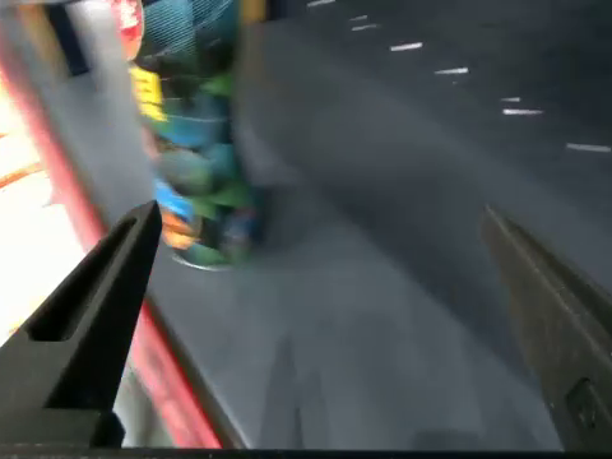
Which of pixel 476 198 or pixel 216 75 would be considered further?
pixel 476 198

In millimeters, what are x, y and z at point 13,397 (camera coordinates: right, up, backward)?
(-44, -25, -61)

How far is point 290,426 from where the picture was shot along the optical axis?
7.81 inches

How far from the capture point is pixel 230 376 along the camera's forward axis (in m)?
0.21

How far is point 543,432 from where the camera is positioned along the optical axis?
0.664 feet

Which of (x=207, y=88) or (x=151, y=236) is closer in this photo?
(x=151, y=236)

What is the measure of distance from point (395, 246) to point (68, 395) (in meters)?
0.23

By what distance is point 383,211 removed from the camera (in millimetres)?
293

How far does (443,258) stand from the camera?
0.878 ft

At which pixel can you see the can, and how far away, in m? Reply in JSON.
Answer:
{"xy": [193, 166], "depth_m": 0.215}

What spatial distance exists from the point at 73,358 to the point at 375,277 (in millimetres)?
205

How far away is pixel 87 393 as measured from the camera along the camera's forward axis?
2.89 inches

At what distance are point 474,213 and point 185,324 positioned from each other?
207 mm

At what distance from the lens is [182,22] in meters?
0.17

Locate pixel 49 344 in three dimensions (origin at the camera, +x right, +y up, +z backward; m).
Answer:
(-0.044, -0.020, -0.070)

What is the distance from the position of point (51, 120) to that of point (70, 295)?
357 millimetres

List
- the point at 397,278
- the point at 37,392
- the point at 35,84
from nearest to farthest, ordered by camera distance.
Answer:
the point at 37,392 < the point at 397,278 < the point at 35,84

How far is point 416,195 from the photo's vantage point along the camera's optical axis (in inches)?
11.97
